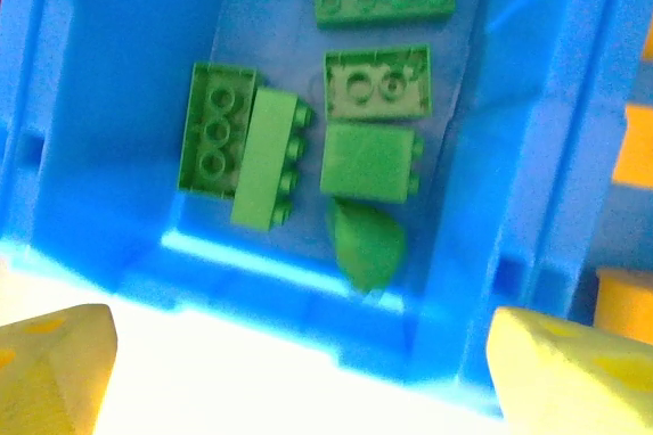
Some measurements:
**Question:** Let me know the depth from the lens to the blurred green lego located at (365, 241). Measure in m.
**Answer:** About 0.193 metres.

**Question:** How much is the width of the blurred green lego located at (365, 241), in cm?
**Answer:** I'd put it at 3.1 centimetres.

